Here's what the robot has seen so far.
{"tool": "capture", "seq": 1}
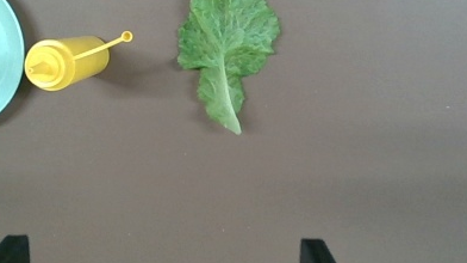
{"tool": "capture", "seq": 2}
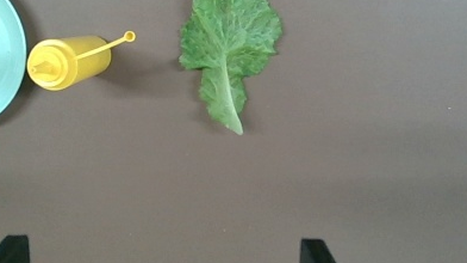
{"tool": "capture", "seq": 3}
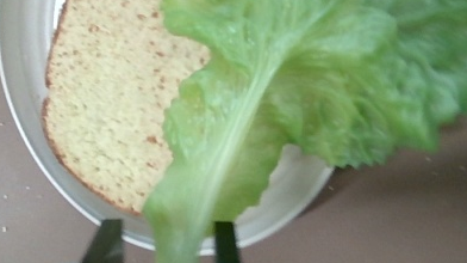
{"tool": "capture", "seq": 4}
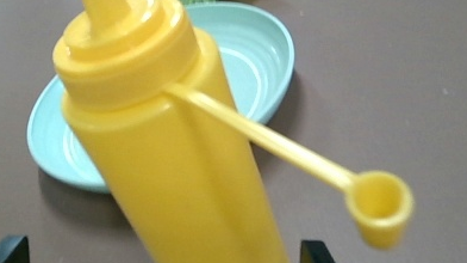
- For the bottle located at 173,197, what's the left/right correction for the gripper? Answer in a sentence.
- The lateral move that lines the hand up with the bottle located at 173,197 is 0.003 m to the right.
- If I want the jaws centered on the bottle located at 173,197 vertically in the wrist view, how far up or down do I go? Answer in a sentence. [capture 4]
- From the hand camera's perspective, the bottle located at 173,197 is offset from the gripper centerline by 0.033 m up.
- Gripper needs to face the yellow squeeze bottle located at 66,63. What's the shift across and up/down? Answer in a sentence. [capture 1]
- Lining the jaws up with the yellow squeeze bottle located at 66,63 requires a translation of 0.107 m to the left and 0.045 m up.
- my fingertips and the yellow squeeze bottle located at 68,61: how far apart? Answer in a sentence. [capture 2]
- The yellow squeeze bottle located at 68,61 is located 0.286 m from the end effector's fingertips.
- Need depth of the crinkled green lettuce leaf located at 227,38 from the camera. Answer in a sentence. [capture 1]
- The depth of the crinkled green lettuce leaf located at 227,38 is 0.535 m.
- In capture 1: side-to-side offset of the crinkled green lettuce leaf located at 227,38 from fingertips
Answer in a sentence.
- The left-right offset of the crinkled green lettuce leaf located at 227,38 with respect to the end effector is 0.046 m to the right.
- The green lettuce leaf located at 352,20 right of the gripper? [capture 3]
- Yes.
